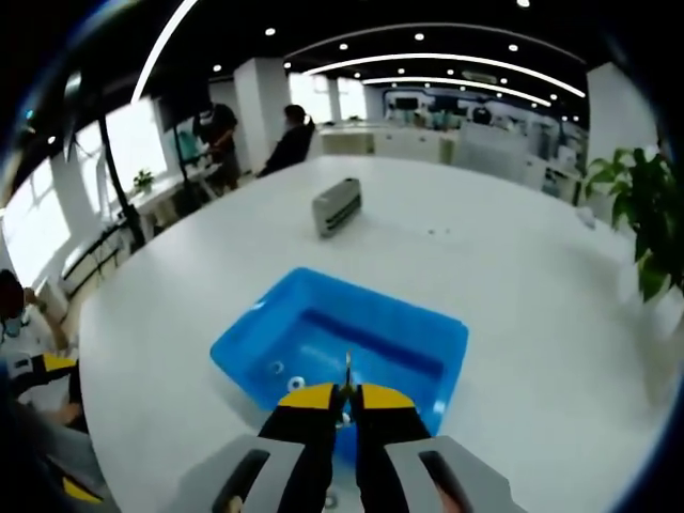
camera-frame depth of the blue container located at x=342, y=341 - 211 millimetres
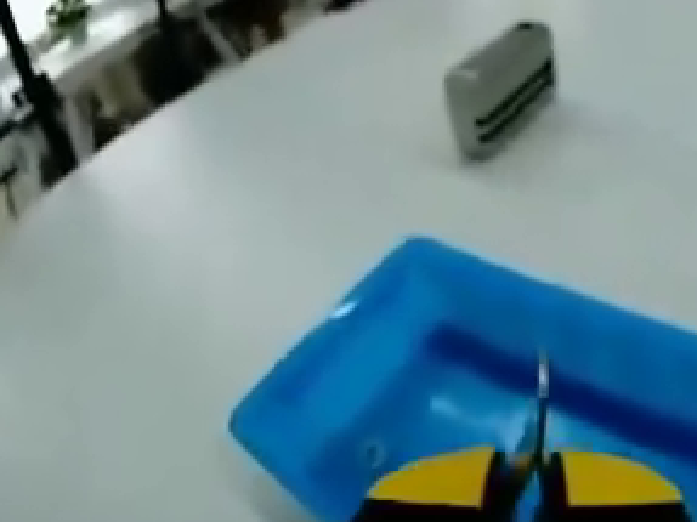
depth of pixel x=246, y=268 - 356 millimetres
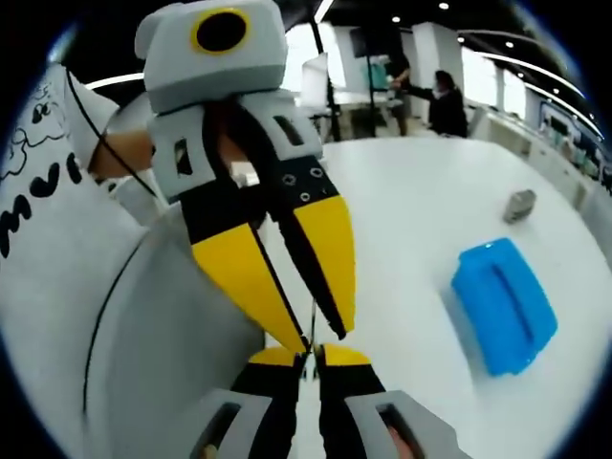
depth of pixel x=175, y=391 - 170 millimetres
